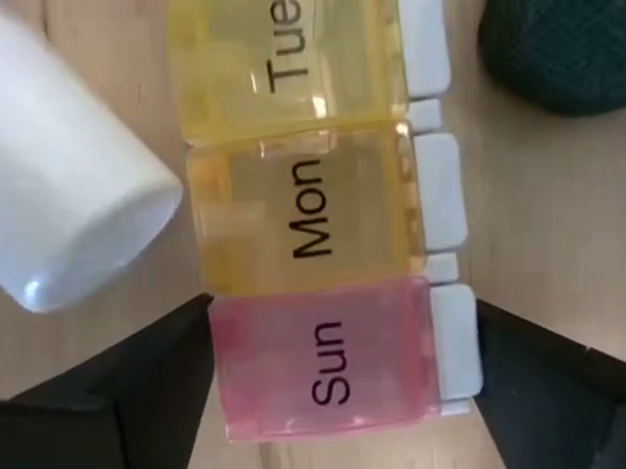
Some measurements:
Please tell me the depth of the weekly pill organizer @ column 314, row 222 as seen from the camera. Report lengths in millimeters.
85 mm.

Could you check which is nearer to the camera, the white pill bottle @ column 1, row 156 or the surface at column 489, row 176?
The white pill bottle @ column 1, row 156.

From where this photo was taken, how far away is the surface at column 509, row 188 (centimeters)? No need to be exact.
11 cm.

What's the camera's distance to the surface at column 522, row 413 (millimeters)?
79 mm.

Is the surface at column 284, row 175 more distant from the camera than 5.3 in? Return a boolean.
False

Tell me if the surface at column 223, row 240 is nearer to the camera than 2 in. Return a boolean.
False

